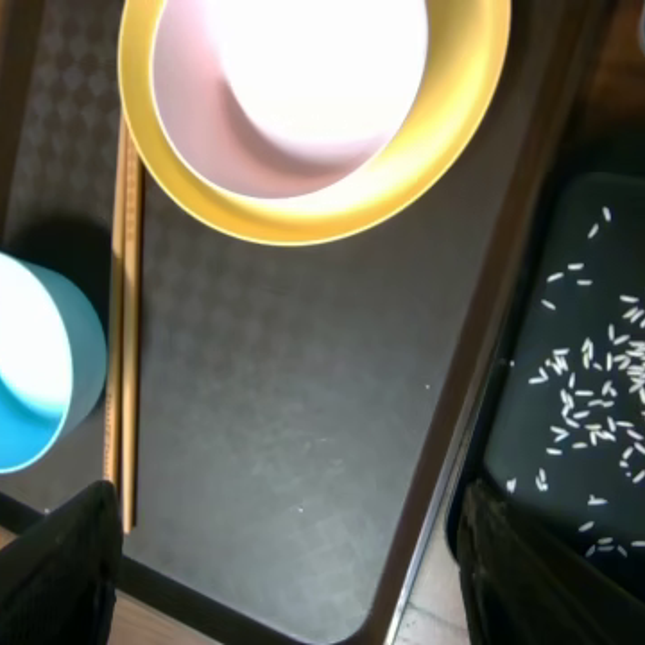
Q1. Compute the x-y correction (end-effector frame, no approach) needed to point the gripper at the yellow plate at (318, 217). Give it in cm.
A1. right by 1.5, then up by 0.2

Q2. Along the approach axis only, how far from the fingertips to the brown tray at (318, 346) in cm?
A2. 18.7

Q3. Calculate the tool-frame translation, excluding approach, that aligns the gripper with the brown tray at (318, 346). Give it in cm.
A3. right by 1.6, then down by 6.2

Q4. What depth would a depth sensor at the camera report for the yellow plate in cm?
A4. 27.0

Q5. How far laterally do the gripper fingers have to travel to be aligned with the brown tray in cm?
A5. right by 1.6

